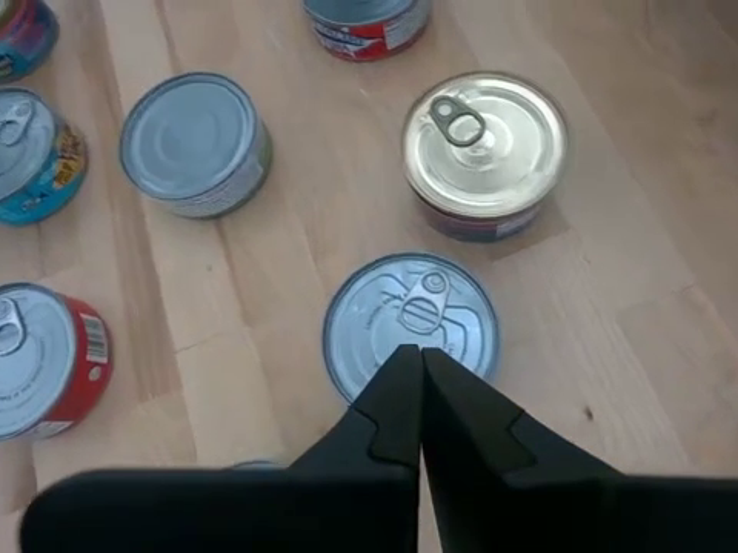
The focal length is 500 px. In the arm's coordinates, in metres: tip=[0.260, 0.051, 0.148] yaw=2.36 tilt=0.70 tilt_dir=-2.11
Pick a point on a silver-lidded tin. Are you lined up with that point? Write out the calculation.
Silver-lidded tin: pixel (196, 146)
Spot straight below the gripper: (461, 410)
Gap right in the image ≈ -0.144 m
Gap up in the image ≈ 0.150 m
Image right, in the arm's axes = (cos(yaw), sin(yaw)) = (cos(2.36), sin(2.36)) = (-0.710, 0.704)
Image up, in the arm's axes = (-sin(yaw), cos(yaw)) = (-0.704, -0.710)
Move = gap right × image right + gap up × image up = -0.144 × (-0.710, 0.704) + 0.150 × (-0.704, -0.710) = (-0.003, -0.208) m
Target = tip + move = (0.260, 0.051) + (-0.003, -0.208) = (0.257, -0.157) m
Distance to move = √((-0.003)² + (-0.208)²) = 0.208 m
Lined up (within 0.02 m)? 0.208 ≥ 0.02, so no
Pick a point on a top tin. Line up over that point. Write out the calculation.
Top tin: pixel (411, 300)
Spot straight below the gripper: (461, 410)
Gap right in the image ≈ -0.020 m
Gap up in the image ≈ 0.052 m
Image right, in the arm's axes = (cos(yaw), sin(yaw)) = (cos(2.36), sin(2.36)) = (-0.710, 0.704)
Image up, in the arm's axes = (-sin(yaw), cos(yaw)) = (-0.704, -0.710)
Move = gap right × image right + gap up × image up = -0.020 × (-0.710, 0.704) + 0.052 × (-0.704, -0.710) = (-0.022, -0.051) m
Target = tip + move = (0.260, 0.051) + (-0.022, -0.051) = (0.238, 0.000) m
Distance to move = √((-0.022)² + (-0.051)²) = 0.056 m
Lined up already (within 0.02 m)? 0.056 ≥ 0.02, so no
